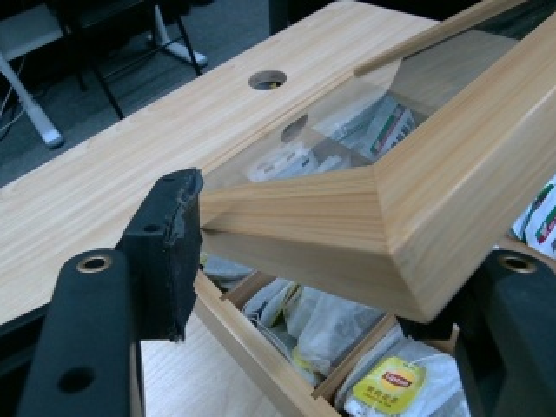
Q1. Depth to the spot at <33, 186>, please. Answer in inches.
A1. roughly 15.6 inches

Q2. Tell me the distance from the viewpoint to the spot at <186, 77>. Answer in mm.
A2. roughly 1847 millimeters

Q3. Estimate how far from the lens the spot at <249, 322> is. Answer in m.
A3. roughly 0.197 meters

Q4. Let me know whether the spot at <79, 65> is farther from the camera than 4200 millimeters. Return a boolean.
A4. false

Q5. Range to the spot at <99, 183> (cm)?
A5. roughly 39.1 centimeters

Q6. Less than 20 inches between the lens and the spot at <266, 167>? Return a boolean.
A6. true

